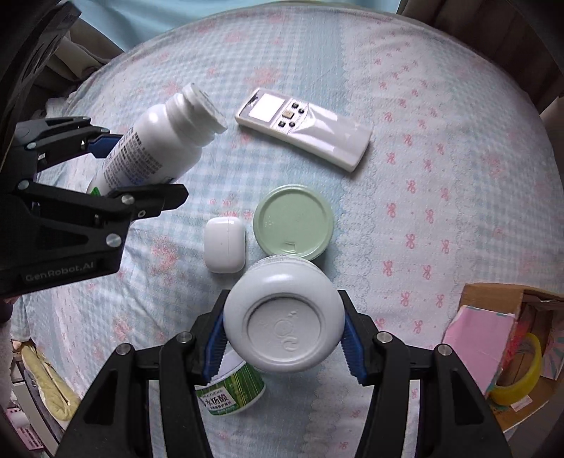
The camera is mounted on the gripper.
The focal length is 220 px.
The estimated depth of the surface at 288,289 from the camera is 8 centimetres.
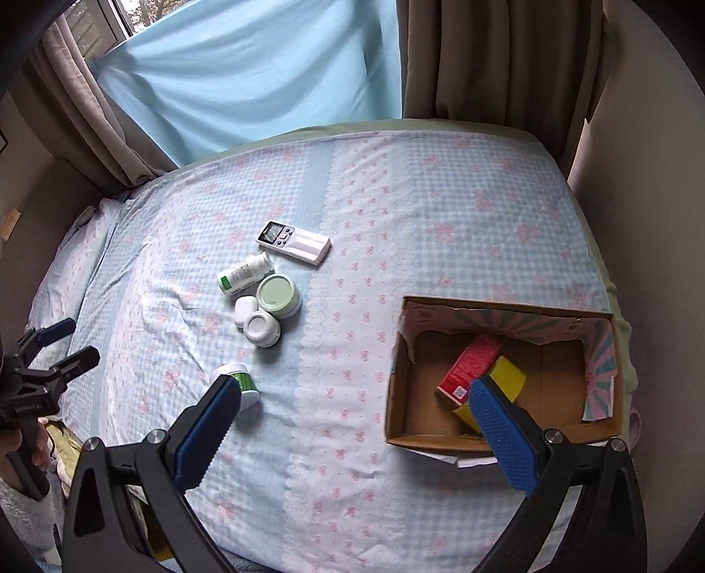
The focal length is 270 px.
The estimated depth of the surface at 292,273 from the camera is 49 centimetres.
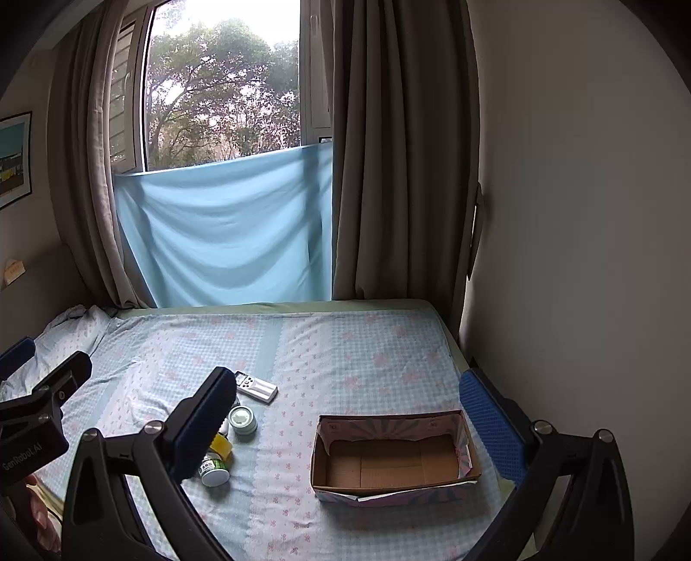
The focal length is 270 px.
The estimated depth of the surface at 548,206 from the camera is 52 centimetres.
